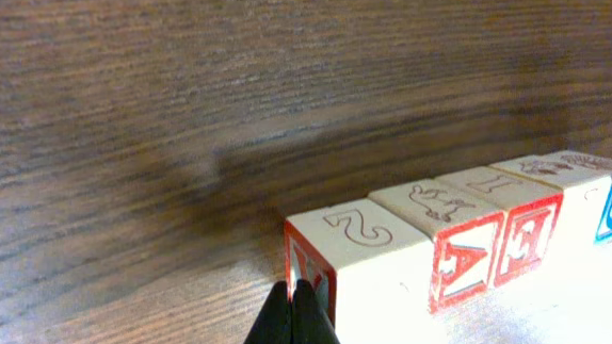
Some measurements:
How far is the point at column 574, row 291 from where the picture was taken, in cm? Format: JSON
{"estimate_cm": 23.1}
the depth at the point at column 191, row 169, in cm? Format: JSON
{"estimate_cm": 8.8}
Which one's further back, the point at column 586, row 207 or the point at column 234, row 121? Format: JSON
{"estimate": "point at column 586, row 207"}
